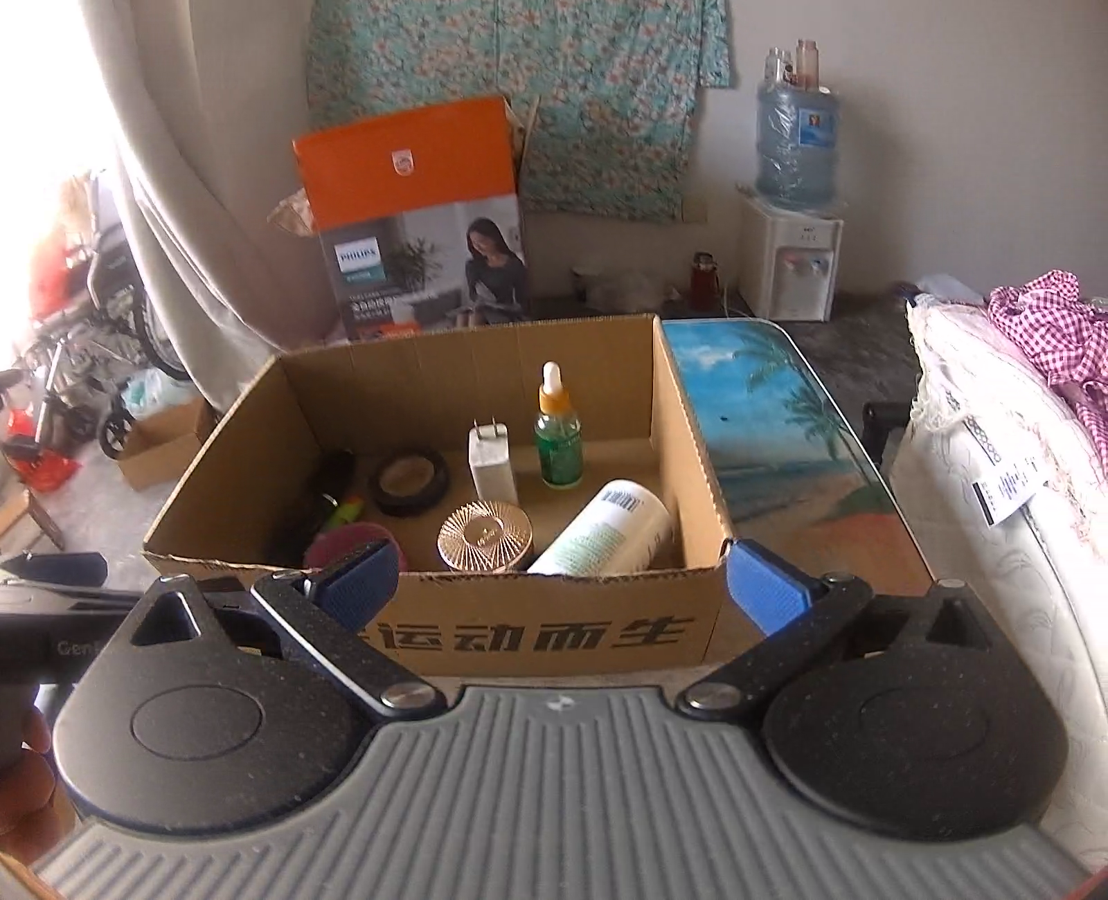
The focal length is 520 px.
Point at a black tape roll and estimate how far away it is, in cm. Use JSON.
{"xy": [409, 482], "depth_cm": 40.8}
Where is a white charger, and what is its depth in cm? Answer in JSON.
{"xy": [490, 464], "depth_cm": 36.1}
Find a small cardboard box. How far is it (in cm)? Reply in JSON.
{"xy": [174, 435], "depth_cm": 127.9}
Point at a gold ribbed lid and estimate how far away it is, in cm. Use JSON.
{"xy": [486, 536], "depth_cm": 31.0}
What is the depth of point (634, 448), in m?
0.434
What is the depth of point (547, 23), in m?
1.269
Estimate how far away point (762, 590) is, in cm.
10.2
